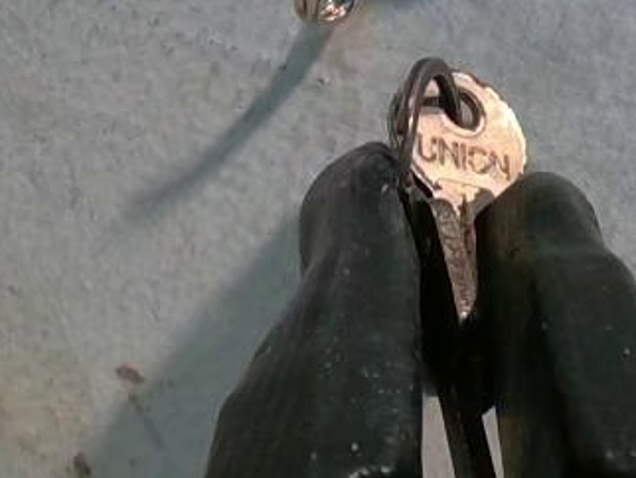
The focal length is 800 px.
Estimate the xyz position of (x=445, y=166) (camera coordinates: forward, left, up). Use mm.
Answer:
(105, -17, 10)

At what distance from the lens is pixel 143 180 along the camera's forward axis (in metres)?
0.152

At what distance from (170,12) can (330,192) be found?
0.208 feet

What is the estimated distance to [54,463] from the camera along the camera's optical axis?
0.555 feet

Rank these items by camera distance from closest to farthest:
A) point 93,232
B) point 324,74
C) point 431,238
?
point 431,238, point 324,74, point 93,232

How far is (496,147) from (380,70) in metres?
0.027

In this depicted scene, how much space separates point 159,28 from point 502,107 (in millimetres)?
66

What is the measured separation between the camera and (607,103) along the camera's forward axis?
114 millimetres

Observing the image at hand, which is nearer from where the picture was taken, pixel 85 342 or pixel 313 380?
pixel 313 380

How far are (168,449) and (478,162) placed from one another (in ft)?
0.287

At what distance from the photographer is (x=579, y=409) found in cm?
6.1

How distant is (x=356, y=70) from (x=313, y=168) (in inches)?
0.73

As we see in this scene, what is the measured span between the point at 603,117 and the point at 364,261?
0.189 feet

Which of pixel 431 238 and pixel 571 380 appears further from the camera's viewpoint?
pixel 431 238

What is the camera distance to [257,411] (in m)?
0.064

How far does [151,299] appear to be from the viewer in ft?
0.515

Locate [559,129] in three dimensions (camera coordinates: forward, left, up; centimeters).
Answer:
(11.7, -3.7, 1.7)

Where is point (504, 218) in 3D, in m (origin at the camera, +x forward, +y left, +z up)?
(0.092, -0.022, 0.003)

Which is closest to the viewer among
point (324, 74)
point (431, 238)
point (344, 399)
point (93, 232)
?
point (344, 399)

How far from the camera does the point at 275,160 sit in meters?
0.139

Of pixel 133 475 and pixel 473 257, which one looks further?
pixel 133 475

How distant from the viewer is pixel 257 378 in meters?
0.068

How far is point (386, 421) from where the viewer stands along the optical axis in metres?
0.061
